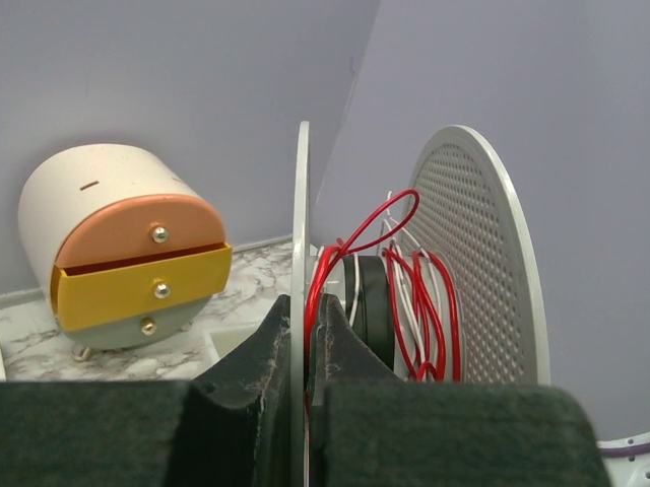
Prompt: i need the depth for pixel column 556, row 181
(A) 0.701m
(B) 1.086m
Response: A

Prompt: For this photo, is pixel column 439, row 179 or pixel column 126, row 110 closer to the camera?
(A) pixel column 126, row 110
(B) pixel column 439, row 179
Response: B

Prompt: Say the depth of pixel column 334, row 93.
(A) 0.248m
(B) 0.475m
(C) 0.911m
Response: C

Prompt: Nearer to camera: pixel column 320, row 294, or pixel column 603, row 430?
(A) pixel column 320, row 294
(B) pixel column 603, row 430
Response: A

